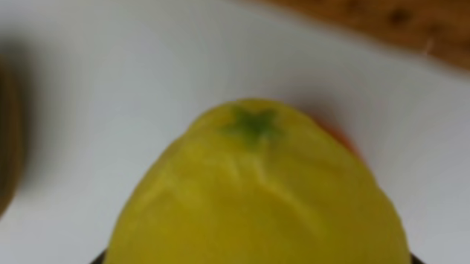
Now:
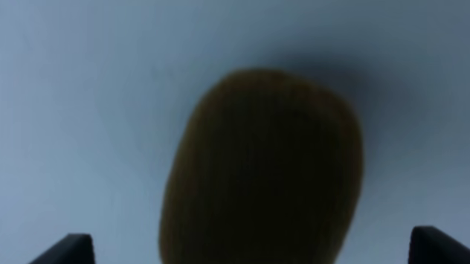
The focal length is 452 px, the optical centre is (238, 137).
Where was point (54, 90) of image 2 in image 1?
out of view
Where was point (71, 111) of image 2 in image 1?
out of view
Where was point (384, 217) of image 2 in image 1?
[115, 136]
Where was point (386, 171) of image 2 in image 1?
[105, 98]
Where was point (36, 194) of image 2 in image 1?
out of view
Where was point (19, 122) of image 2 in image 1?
out of view
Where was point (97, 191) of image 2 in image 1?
out of view
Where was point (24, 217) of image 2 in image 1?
out of view
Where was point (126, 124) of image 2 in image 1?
out of view
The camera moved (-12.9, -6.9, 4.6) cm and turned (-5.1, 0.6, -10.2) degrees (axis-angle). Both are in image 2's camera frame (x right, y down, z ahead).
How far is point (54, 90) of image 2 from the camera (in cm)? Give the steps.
In image 1: out of view, so can't triangulate
Estimated depth ≈ 18.4 cm
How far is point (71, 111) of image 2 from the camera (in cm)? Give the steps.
In image 1: out of view, so can't triangulate
Estimated depth ≈ 18.7 cm
